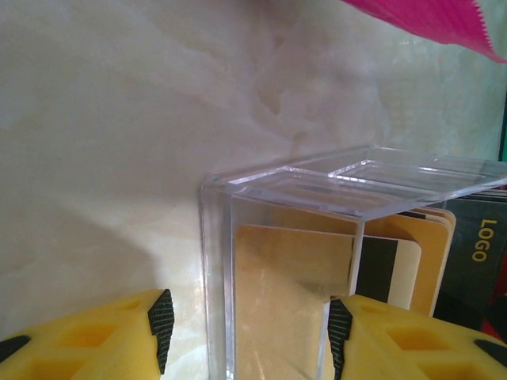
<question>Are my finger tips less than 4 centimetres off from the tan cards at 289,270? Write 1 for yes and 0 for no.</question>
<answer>1</answer>
